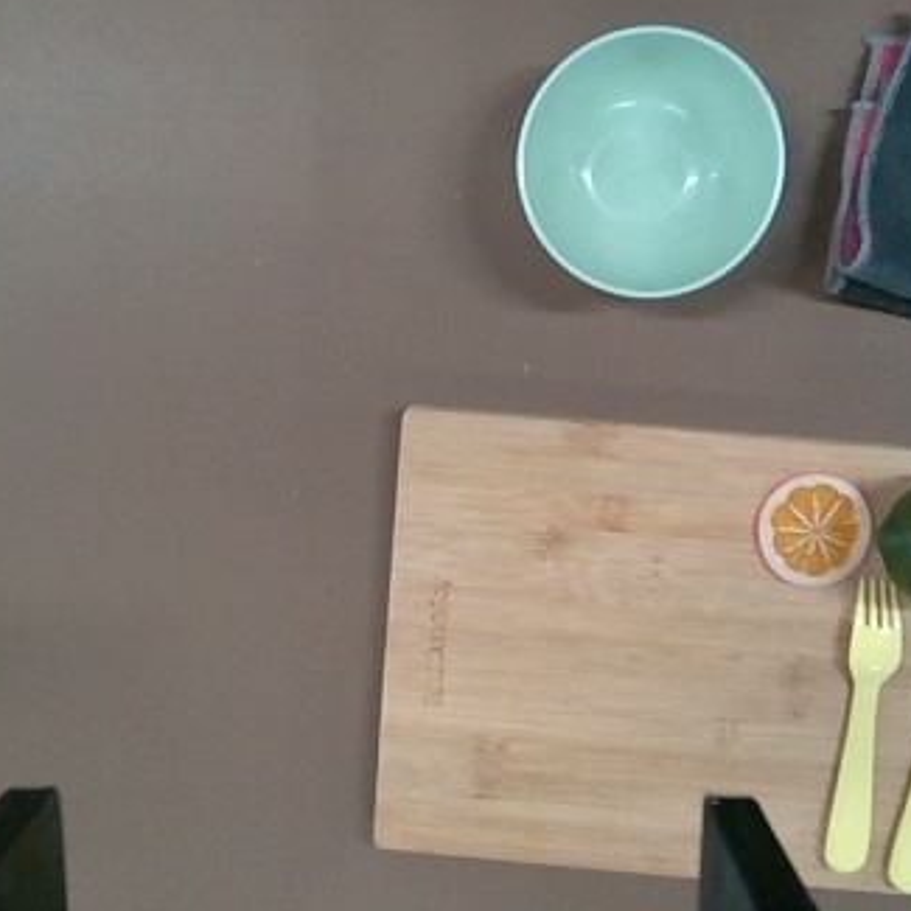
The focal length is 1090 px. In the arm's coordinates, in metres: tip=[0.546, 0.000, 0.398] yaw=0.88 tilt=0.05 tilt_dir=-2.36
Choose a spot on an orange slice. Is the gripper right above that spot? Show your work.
Orange slice: at (814, 522)
Where the gripper would land: (473, 460)
Error right in the picture: about 0.172 m
Error up in the picture: about -0.032 m
Picture right, in the arm's axes = (cos(yaw), sin(yaw)) = (cos(0.88), sin(0.88)) = (0.637, 0.771)
Picture up, in the arm's axes = (-sin(yaw), cos(yaw)) = (-0.771, 0.637)
Move = error right * picture right + error up * picture up = 0.172 * (0.637, 0.771) + (-0.032) * (-0.771, 0.637) = (0.134, 0.112) m
Goal = tip + move = (0.546, 0.000) + (0.134, 0.112) = (0.680, 0.112) m
Distance to move = sqrt(0.134^2 + 0.112^2) = 0.175 m
Lined up (within 0.02 m)? 0.175 >= 0.02, so no
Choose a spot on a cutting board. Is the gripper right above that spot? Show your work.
Cutting board: at (598, 660)
Where the gripper would land: (473, 460)
Error right in the picture: about 0.064 m
Error up in the picture: about -0.105 m
Picture right, in the arm's axes = (cos(yaw), sin(yaw)) = (cos(0.88), sin(0.88)) = (0.637, 0.771)
Picture up, in the arm's axes = (-sin(yaw), cos(yaw)) = (-0.771, 0.637)
Move = error right * picture right + error up * picture up = 0.064 * (0.637, 0.771) + (-0.105) * (-0.771, 0.637) = (0.122, -0.018) m
Goal = tip + move = (0.546, 0.000) + (0.122, -0.018) = (0.668, -0.018) m
Distance to move = sqrt(0.122^2 + (-0.018)^2) = 0.123 m
Lined up (within 0.02 m)? 0.123 >= 0.02, so no
